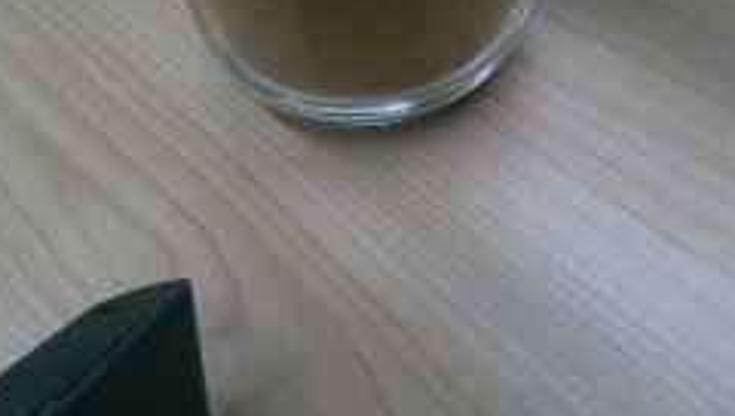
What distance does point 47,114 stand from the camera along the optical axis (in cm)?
10.4

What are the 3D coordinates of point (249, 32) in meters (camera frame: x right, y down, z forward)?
(-0.013, -0.020, 0.081)

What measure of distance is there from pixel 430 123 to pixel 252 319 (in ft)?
0.12

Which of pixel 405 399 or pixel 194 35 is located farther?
pixel 194 35

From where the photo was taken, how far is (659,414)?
0.07 metres

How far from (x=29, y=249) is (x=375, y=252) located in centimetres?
4.5

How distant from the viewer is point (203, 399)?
0.07 m

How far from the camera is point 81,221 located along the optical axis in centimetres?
9.4

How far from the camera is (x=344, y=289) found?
0.275 feet

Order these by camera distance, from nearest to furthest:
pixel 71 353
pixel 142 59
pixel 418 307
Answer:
pixel 71 353 → pixel 418 307 → pixel 142 59

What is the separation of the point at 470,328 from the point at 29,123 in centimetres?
7.0

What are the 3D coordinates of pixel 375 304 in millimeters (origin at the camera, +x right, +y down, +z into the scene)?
(1, 12, 82)

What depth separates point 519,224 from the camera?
0.279ft

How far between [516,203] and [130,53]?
0.06m

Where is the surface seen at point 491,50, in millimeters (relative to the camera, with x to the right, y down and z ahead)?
(17, -21, 88)

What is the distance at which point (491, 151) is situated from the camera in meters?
0.09

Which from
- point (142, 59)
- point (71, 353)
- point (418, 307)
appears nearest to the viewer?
point (71, 353)

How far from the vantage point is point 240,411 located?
3.07 inches

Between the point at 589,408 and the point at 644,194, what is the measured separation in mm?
30

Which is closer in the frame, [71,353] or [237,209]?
[71,353]

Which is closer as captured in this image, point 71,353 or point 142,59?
point 71,353

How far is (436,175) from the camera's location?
0.09m

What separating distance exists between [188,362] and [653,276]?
5.5cm
